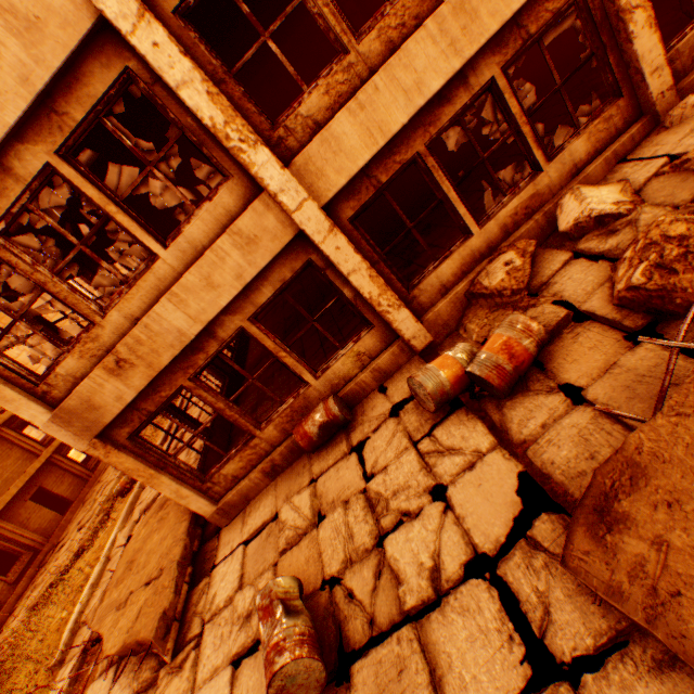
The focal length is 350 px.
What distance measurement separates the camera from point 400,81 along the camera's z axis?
4477 millimetres

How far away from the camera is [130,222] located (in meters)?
4.61

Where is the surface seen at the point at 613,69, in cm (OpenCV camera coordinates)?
(385, -401, 502)

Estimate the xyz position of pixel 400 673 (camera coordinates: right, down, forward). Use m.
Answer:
(0.44, 2.70, 2.87)

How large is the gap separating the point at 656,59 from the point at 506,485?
6261mm

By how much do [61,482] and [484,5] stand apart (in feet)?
92.9

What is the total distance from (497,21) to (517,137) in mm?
1418

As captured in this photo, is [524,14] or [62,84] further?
[524,14]

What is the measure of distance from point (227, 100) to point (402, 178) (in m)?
9.02

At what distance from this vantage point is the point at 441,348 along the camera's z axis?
19.2 feet

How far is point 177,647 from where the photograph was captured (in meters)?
5.15

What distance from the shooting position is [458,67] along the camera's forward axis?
454 centimetres

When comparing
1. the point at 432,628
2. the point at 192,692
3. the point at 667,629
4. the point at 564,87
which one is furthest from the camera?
the point at 564,87

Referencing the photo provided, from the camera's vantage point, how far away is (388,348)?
5.98m

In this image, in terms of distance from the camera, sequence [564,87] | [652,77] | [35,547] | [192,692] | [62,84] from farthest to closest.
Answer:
1. [35,547]
2. [564,87]
3. [652,77]
4. [192,692]
5. [62,84]

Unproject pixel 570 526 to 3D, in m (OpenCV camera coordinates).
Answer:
(1.47, 1.18, 2.28)

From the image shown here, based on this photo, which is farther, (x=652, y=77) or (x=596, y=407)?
(x=652, y=77)

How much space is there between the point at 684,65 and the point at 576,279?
12.8 feet

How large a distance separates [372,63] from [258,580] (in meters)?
7.07

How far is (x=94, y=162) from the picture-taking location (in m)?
6.62

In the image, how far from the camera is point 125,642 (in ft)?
17.2

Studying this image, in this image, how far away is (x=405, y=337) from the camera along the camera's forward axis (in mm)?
5785

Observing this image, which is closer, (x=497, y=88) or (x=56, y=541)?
(x=497, y=88)
